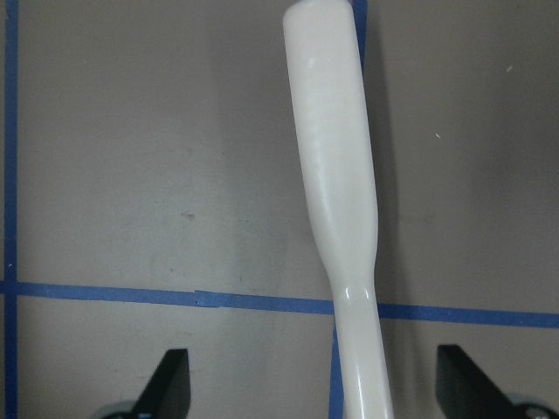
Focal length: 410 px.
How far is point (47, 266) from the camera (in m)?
0.289
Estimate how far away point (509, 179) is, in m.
0.263
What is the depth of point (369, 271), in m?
0.216
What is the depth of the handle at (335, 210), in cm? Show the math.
Actual size ≈ 3.6 cm
Edges: (309, 214), (377, 205)
Apparent size = √((377 − 309)² + (214 − 205)²) = 69 px
Depth = focal length × actual size ÷ apparent size = 410 × 3.6 ÷ 69 = 21.4 cm
